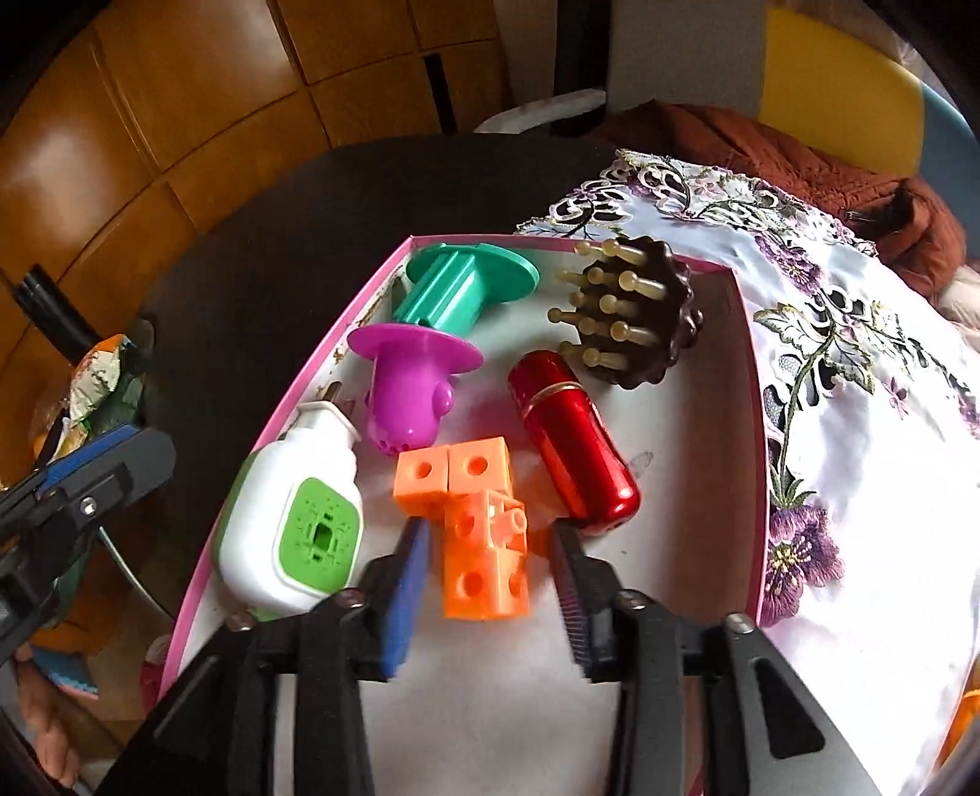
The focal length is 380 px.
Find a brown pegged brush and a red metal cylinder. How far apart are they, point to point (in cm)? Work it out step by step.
Brown pegged brush: pixel (637, 312), depth: about 12.2 cm
Red metal cylinder: pixel (576, 441), depth: about 12.3 cm
Gap in the image plane: about 5.1 cm
Depth gap = 12.3 - 12.2 = 0.1 cm
Total distance = sqrt(gap in the image plane^2 + depth gap^2) = sqrt(5.1^2 + 0.1^2) = 5.1 cm
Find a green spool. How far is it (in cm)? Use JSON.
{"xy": [465, 282], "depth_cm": 16.8}
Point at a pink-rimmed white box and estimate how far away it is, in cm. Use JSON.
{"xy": [750, 428], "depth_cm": 11.2}
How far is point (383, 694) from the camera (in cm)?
10.6
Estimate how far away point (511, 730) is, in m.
0.095
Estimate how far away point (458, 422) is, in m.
0.160
